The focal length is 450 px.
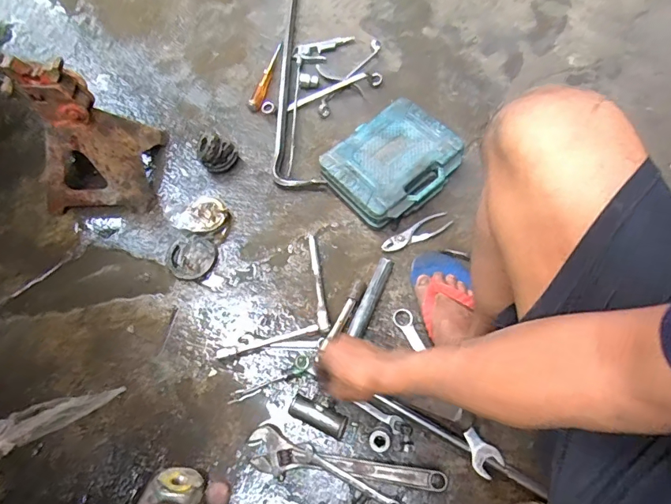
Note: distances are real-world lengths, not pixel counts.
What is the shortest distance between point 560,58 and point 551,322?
0.848 meters

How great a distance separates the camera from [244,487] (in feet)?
2.170

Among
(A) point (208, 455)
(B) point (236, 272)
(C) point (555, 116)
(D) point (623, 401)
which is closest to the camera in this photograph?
(D) point (623, 401)

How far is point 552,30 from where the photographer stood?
103.6 cm

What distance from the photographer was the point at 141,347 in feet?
2.398

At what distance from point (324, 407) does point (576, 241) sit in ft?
1.493

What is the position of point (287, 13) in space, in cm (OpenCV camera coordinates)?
(-11.1, -55.5, 104.1)

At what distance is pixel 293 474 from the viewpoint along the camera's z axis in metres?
0.663

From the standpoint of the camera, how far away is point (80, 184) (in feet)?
2.895

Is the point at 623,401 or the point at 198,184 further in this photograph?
the point at 198,184

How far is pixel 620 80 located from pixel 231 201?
85.8 centimetres

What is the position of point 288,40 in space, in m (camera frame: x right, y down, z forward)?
(-0.105, -0.473, 1.000)

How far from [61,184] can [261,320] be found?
44.4 centimetres

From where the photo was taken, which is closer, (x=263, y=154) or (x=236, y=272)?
(x=236, y=272)

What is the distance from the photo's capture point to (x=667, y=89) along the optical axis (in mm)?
970

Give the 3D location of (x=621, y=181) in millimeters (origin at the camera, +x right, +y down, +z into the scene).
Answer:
(225, -56, 351)

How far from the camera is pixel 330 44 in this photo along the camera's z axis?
1.002 meters

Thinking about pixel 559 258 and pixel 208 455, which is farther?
pixel 208 455

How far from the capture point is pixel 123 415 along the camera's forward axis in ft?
2.303

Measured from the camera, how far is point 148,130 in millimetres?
866

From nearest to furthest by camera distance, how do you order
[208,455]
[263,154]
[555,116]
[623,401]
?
1. [623,401]
2. [555,116]
3. [208,455]
4. [263,154]

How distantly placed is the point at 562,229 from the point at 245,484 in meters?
0.567

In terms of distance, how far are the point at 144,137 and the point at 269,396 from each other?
0.532 m
